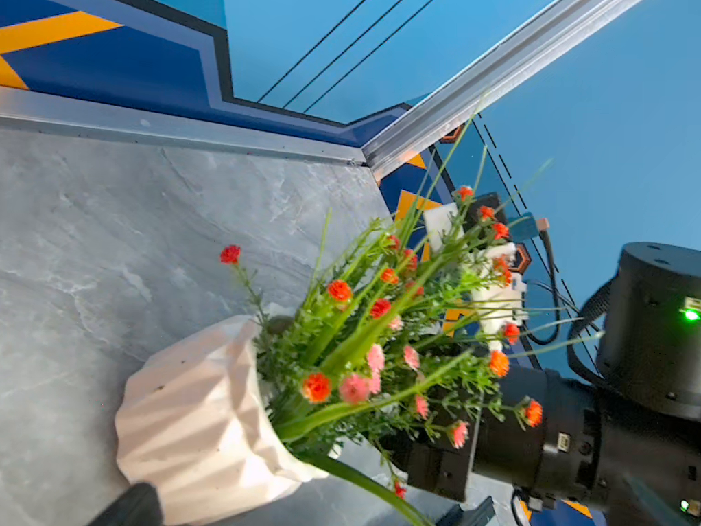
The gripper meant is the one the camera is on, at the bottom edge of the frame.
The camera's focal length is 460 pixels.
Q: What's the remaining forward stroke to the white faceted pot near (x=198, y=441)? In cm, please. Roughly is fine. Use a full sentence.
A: Along the gripper's pointing direction, the white faceted pot near (x=198, y=441) lies ahead of the fingertips by 9 centimetres.
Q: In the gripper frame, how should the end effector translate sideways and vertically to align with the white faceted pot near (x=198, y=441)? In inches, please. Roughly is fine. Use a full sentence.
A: The in-plane displacement from the gripper axis to the white faceted pot near (x=198, y=441) amounts to 3 inches to the left and 3 inches down.
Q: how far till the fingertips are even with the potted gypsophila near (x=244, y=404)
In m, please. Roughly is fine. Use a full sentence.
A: Along the tool axis, the potted gypsophila near (x=244, y=404) sits beyond the tool tip by 0.09 metres.
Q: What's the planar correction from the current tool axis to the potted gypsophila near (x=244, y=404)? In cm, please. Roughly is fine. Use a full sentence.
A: The in-plane displacement from the gripper axis to the potted gypsophila near (x=244, y=404) amounts to 6 centimetres to the left and 6 centimetres down.
